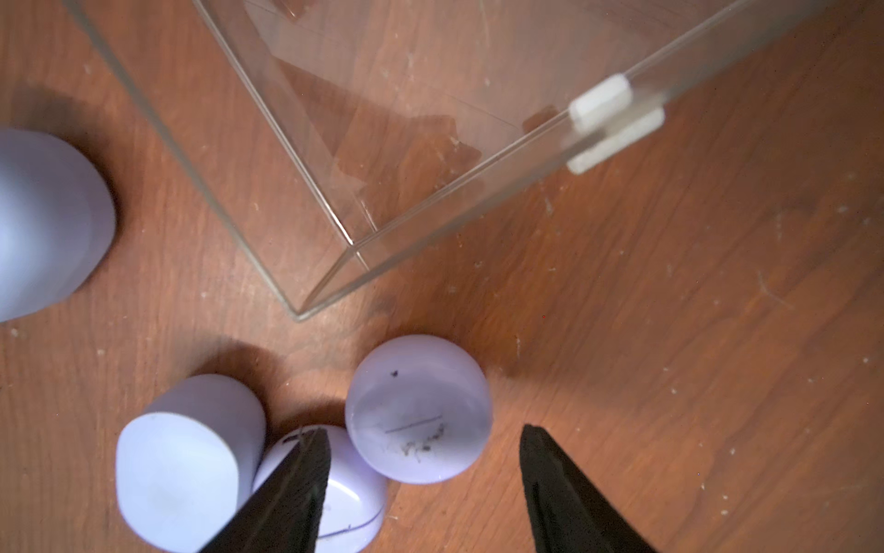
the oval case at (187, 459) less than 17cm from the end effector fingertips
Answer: yes
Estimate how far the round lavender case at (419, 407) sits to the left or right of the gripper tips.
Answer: left: 0.3cm
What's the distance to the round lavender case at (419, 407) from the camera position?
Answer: 9.4cm
